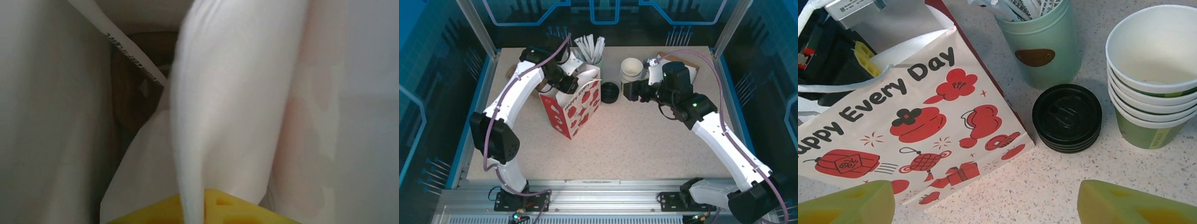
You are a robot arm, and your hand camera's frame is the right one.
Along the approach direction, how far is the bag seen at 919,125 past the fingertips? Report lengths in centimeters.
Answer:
That'd be 16.2 cm.
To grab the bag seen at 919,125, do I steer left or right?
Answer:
I'm going with left.
